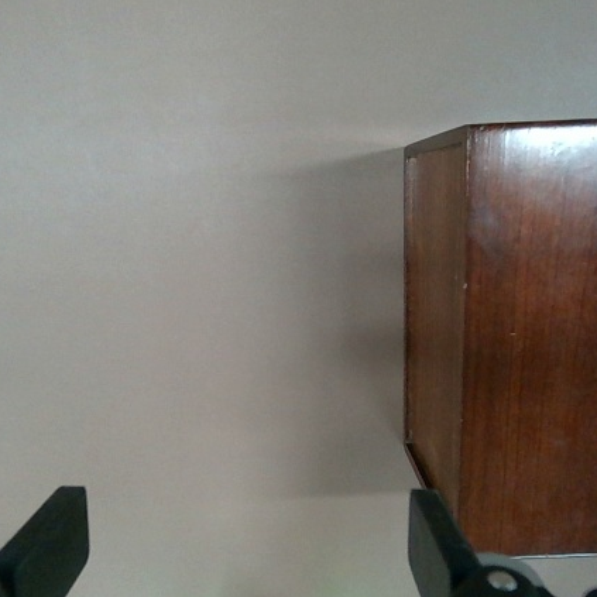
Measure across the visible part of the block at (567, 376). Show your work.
Real span ≈ 33.7 cm
Opposite edges: (567, 122), (567, 552)
Span in pixels = 552 - 122 = 430 px
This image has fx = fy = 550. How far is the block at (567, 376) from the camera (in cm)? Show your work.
Distance from the camera = focal length · real span / span in pixels = 550 · 33.7 / 430 = 43.1 cm
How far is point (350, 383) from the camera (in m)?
0.64
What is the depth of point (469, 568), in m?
0.11
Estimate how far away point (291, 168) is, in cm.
59.3
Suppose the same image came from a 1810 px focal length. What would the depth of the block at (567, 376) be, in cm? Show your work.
Distance from the camera = focal length · real span / span in pixels = 1810 · 33.7 / 430 = 141.9 cm
